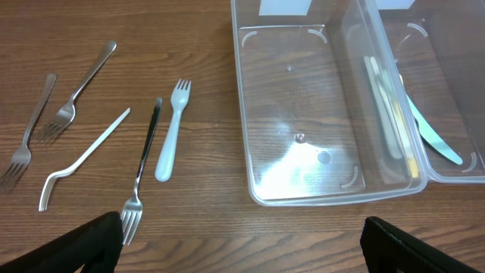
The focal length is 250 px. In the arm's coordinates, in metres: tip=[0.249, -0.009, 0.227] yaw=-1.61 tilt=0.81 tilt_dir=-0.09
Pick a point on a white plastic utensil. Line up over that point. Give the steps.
White plastic utensil: pixel (179, 99)
Where the gripper would land: (231, 225)
Offset right in the picture ≈ -0.082 m
Offset up in the picture ≈ 0.174 m
Picture right, in the arm's axes = (cos(yaw), sin(yaw)) = (cos(-1.61), sin(-1.61)) = (-0.039, -0.999)
Picture up, in the arm's axes = (-sin(yaw), cos(yaw)) = (0.999, -0.039)
Move = offset right × picture right + offset up × picture up = -0.082 × (-0.039, -0.999) + 0.174 × (0.999, -0.039) = (0.177, 0.075) m
Target = tip + move = (0.249, -0.009) + (0.177, 0.075) = (0.426, 0.066) m
Length of the move = √(0.177² + 0.075²) = 0.192 m
Lined up to begin with (within 0.02 m)? 0.192 ≥ 0.02, so no
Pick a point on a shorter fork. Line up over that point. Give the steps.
Shorter fork: pixel (20, 158)
Where the gripper would land: (231, 225)
Offset right in the picture ≈ -0.287 m
Offset up in the picture ≈ 0.083 m
Picture right, in the arm's axes = (cos(yaw), sin(yaw)) = (cos(-1.61), sin(-1.61)) = (-0.039, -0.999)
Picture up, in the arm's axes = (-sin(yaw), cos(yaw)) = (0.999, -0.039)
Move = offset right × picture right + offset up × picture up = -0.287 × (-0.039, -0.999) + 0.083 × (0.999, -0.039) = (0.094, 0.283) m
Target = tip + move = (0.249, -0.009) + (0.094, 0.283) = (0.343, 0.274) m
Length of the move = √(0.094² + 0.283²) = 0.298 m
Lined up to begin with (within 0.02 m)? 0.298 ≥ 0.02, so no
